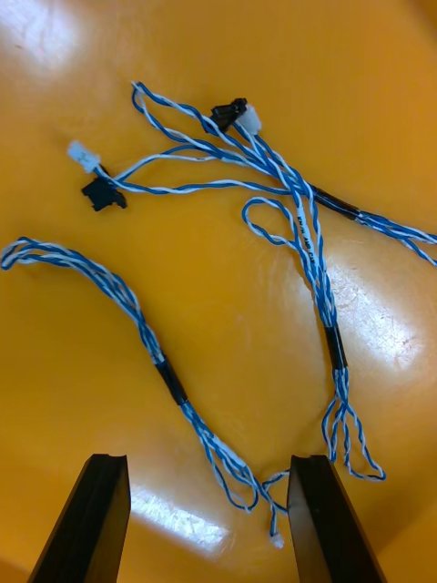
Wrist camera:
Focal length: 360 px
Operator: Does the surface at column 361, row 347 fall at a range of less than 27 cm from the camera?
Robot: Yes.
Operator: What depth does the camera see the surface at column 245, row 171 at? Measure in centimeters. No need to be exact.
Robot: 12 cm.
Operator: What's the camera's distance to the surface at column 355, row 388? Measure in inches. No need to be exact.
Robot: 6 in.
